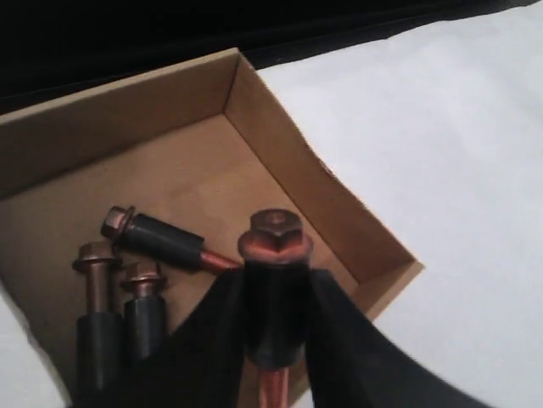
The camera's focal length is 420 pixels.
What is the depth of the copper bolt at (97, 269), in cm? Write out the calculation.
Real size ≈ 2.9 cm
Edges: (89, 243), (110, 306)
Size in pixels = √((110 - 89)² + (306 - 243)²) = 66 px
Distance = focal length × real size / size in pixels = 420 × 2.9 / 66 = 18.5 cm
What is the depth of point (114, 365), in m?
0.17
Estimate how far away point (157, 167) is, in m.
0.23
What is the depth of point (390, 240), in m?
0.20
